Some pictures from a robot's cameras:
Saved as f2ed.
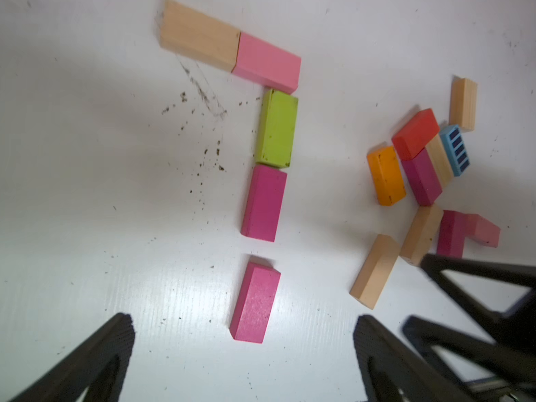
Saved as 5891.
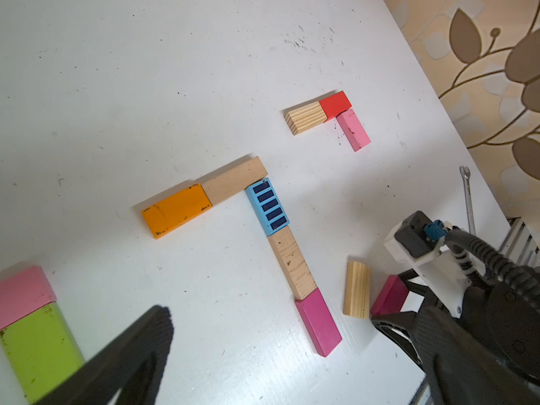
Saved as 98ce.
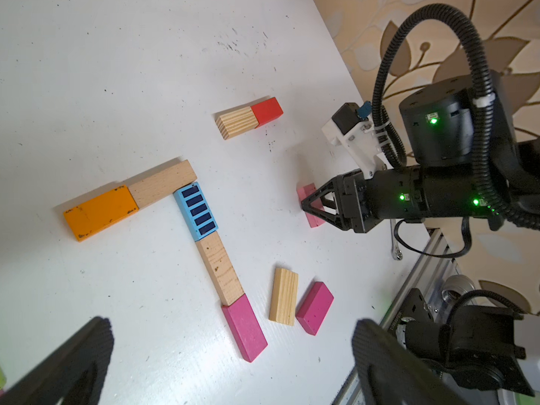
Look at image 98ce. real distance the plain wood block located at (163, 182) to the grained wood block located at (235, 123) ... 13.4 centimetres
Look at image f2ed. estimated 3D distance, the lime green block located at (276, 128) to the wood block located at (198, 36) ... 9.1 centimetres
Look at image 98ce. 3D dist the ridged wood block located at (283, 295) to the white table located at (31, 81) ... 35.2 centimetres
